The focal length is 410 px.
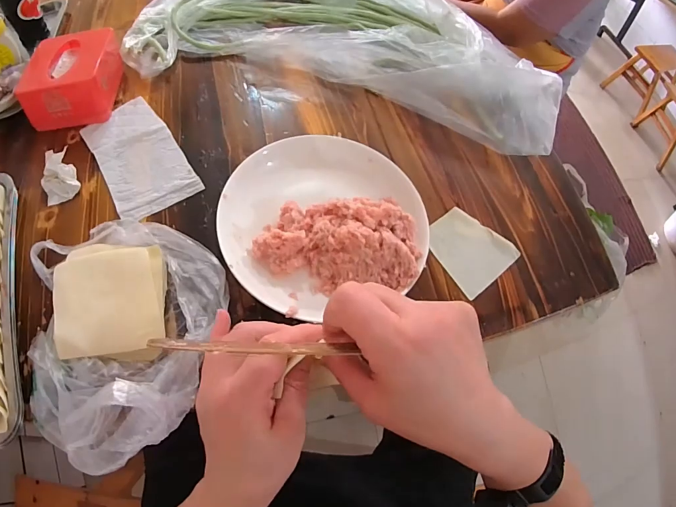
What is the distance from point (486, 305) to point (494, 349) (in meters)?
0.989

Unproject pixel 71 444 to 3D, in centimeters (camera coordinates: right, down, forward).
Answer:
(-18.2, 13.8, 21.7)

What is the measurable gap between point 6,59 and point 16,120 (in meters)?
0.130

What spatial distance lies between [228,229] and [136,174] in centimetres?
13.7

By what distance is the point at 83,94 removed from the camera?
37.2 centimetres

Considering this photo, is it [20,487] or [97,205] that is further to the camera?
[20,487]

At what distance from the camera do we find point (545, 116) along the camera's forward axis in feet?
1.566

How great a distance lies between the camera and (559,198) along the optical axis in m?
0.491

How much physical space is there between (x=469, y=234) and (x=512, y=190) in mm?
108

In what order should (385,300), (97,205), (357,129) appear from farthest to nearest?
(357,129), (97,205), (385,300)

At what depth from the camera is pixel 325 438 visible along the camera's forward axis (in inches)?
21.28

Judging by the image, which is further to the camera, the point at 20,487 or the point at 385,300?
the point at 20,487

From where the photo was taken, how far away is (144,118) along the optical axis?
1.409 feet

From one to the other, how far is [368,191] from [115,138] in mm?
298

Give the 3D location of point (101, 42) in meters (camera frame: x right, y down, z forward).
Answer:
(-0.281, -0.264, 0.389)

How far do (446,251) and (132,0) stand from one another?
2.145 feet

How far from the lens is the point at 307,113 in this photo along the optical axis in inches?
18.64

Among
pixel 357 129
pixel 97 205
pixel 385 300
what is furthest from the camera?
pixel 357 129

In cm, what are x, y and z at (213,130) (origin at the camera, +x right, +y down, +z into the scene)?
(-14.1, -14.4, 44.2)

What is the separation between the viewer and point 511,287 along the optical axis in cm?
41.3

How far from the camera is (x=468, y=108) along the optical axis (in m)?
0.516

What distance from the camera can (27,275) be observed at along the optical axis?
0.326m

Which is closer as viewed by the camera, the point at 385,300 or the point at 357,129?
the point at 385,300
